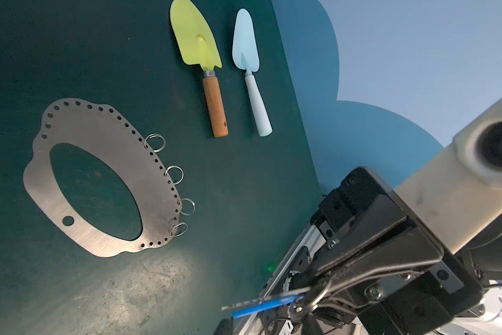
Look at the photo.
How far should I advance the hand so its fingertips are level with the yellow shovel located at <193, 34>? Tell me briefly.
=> The yellow shovel located at <193, 34> is 0.336 m ahead.
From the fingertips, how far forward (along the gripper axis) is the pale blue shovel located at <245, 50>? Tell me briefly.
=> Roughly 0.416 m ahead of the tips.
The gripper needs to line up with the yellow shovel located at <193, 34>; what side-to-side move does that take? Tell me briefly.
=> Maybe 0.101 m to the left.
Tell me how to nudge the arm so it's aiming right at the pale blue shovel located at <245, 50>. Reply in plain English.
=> Needs 0.034 m to the left and 0.107 m up to point at the pale blue shovel located at <245, 50>.
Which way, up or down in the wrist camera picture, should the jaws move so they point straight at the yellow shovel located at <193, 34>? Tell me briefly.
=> Up, as the camera sees it.
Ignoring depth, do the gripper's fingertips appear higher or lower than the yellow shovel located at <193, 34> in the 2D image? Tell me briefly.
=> The gripper's fingertips are lower in the 2D image.
